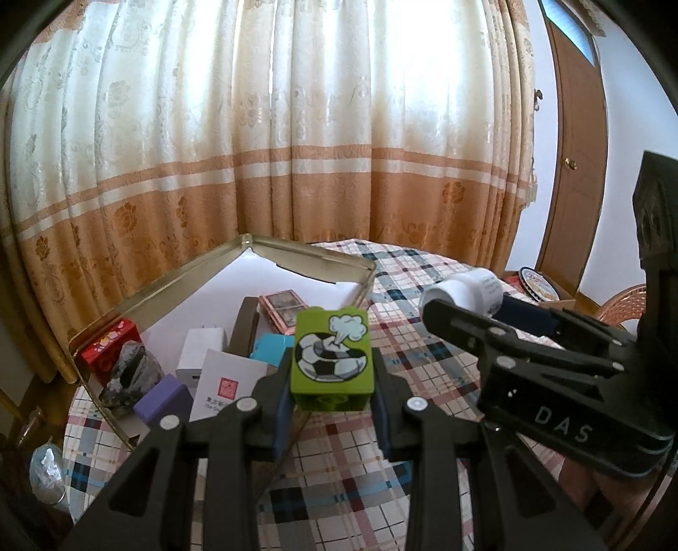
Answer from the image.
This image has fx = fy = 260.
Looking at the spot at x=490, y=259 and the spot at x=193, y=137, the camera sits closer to the spot at x=193, y=137.
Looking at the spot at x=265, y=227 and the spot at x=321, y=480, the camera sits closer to the spot at x=321, y=480.
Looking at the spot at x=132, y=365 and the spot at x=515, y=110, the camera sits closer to the spot at x=132, y=365.
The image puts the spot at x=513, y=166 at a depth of 62.1 centimetres.
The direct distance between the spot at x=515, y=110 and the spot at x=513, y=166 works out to 20.4 centimetres.
